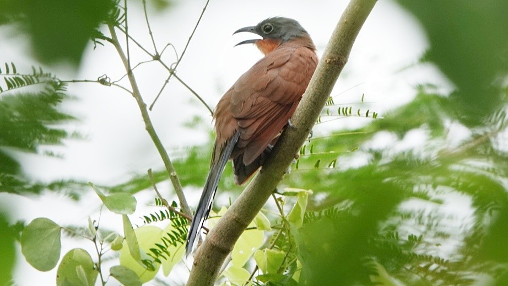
At what distance from the camera does the bird at (x=257, y=107) appear? -> 80.0 cm
What gripper opening do I need for the tree branch at (x=150, y=125)? -> 0.6 cm
